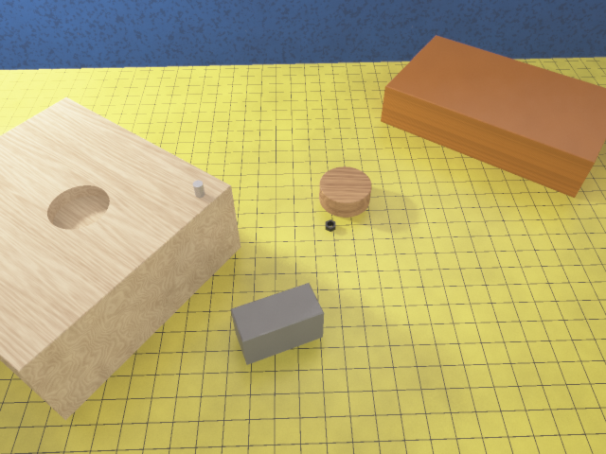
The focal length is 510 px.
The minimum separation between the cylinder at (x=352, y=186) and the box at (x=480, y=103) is 10.1 centimeters.
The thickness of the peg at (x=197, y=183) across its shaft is 0.8 centimeters.
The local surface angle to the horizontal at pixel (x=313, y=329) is 90 degrees.
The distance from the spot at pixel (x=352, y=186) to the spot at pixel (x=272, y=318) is 16.7 centimeters.
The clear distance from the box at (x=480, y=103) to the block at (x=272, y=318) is 24.8 centimeters.
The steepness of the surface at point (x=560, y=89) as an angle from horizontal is 0 degrees.
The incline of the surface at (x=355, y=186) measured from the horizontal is 0 degrees.
